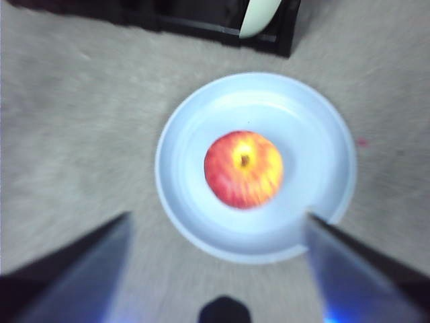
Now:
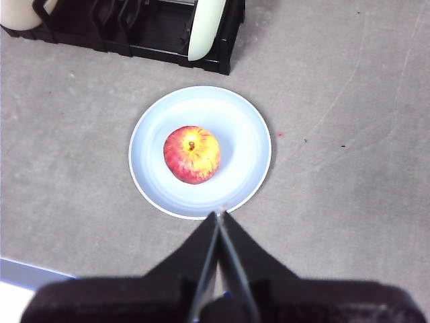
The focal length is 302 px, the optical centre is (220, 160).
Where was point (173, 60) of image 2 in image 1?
[214, 36]
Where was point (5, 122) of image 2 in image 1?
[3, 115]
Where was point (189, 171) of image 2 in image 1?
[240, 196]
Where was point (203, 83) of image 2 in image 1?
[254, 69]
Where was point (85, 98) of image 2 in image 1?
[102, 87]
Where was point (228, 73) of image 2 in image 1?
[288, 56]
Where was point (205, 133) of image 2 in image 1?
[264, 143]
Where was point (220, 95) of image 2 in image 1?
[279, 86]
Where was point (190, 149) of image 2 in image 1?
[243, 166]
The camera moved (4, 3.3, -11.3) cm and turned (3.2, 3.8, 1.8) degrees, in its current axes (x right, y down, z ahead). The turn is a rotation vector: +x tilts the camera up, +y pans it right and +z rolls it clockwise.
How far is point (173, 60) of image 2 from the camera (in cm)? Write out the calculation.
In image 1: (214, 36)
Lens distortion: small
Corrected for the turn = (214, 36) rotated by (-3.2, -3.8, -1.8) degrees = (191, 55)
Parallax in x = 191 − 173 = 18 px
Pixels from centre = 191 − 220 = -29 px
Depth = (focal length × move right − pixels from centre × move ahead) / parallax = (302 × 4 − (-29) × (-11.3)) / 18 = (1208 − 327.7) / 18 = 880.3 / 18 = 48.9 cm
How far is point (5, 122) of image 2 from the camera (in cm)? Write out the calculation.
In image 1: (3, 115)
Lens distortion: small
Corrected for the turn = (3, 115) rotated by (-3.2, -3.8, -1.8) degrees = (-29, 138)
Parallax in x = -29 − 5 = -34 px
Pixels from centre = -29 − 220 = -249 px
Depth = (focal length × move right − pixels from centre × move ahead) / parallax = (302 × 4 − (-249) × (-11.3)) / (-34) = (1208 − 2813.7) / (-34) = -1605.7 / (-34) = 47.2 cm
